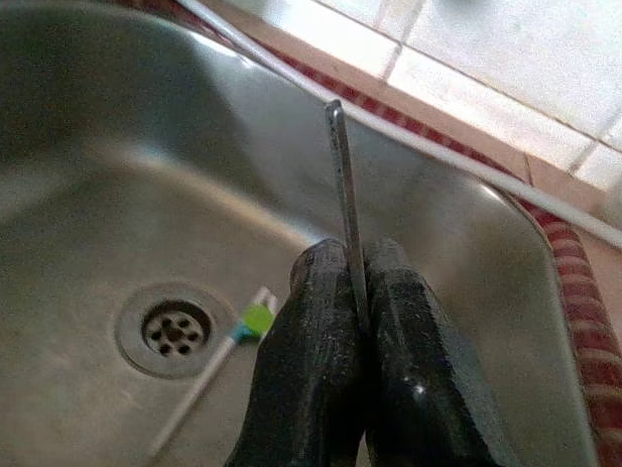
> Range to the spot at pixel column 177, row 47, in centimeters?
Approx. 33.2 centimeters.
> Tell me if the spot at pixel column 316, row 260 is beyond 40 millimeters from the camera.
Yes.
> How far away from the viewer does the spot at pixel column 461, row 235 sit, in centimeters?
Approx. 30.9 centimeters.
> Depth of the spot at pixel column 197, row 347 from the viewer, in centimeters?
Approx. 28.8 centimeters.
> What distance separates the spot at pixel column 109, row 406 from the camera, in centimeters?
Approx. 24.8 centimeters.
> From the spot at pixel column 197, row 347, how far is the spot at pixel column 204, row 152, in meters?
Approx. 0.178 meters.
